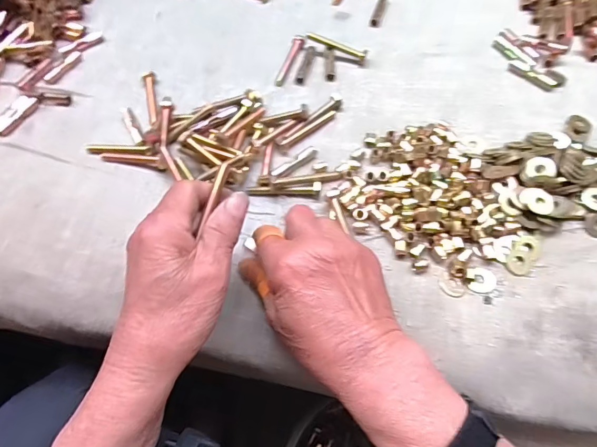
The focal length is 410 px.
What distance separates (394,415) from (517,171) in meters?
0.23

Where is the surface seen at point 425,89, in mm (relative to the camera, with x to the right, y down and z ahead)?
(126, -133, 403)

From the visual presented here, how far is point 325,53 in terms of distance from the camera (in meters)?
0.42

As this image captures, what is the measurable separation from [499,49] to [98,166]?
415 millimetres

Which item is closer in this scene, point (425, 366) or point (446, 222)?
point (425, 366)

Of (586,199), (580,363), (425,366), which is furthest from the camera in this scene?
(586,199)

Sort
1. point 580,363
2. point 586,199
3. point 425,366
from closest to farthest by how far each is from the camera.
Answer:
1. point 425,366
2. point 580,363
3. point 586,199

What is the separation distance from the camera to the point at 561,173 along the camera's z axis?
33.6 centimetres

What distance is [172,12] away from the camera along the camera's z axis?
18.77 inches

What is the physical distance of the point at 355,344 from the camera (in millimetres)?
245

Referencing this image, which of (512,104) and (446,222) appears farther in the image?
(512,104)

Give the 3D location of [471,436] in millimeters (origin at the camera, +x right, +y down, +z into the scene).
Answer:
(97, 119, 227)

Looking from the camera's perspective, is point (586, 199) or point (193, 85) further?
point (193, 85)

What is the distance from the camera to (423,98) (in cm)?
40.0

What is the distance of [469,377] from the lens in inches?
11.37

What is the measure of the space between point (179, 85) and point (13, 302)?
25.2cm

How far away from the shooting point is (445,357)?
29.1cm

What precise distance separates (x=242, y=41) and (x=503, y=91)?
27.8 cm

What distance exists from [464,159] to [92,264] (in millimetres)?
328

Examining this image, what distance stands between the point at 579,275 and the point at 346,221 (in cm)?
18.3

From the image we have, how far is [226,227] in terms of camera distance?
0.26 m

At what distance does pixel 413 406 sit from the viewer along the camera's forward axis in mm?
229

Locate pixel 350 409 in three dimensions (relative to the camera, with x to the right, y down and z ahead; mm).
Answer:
(31, 112, 244)
